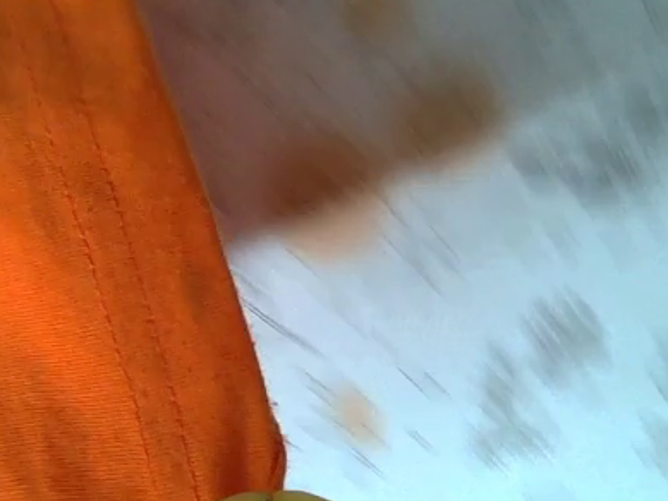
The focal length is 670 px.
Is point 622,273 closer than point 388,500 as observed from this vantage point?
Yes

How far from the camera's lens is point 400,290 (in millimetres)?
191

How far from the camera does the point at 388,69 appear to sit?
0.608ft

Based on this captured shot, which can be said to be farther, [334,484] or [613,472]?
[334,484]

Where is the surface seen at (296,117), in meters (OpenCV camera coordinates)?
(-0.011, -0.039, 0.197)

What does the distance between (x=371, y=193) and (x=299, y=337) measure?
0.049 metres

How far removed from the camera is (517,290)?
180mm

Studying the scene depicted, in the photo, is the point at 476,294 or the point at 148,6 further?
the point at 148,6

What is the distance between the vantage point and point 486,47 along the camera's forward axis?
176 mm

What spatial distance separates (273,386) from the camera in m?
0.210

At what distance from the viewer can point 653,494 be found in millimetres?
173

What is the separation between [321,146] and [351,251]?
1.23 inches

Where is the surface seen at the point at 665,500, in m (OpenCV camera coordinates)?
(0.082, 0.062, 0.172)

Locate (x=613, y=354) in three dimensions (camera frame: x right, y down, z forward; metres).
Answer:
(0.069, 0.026, 0.173)

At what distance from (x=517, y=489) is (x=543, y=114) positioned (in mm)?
99

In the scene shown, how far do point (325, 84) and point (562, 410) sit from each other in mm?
109

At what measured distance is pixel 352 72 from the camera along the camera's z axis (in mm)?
189

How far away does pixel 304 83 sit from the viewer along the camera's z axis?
0.194 metres

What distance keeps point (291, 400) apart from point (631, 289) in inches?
3.95

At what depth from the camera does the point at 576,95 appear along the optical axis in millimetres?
170

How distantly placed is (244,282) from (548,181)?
0.093 meters
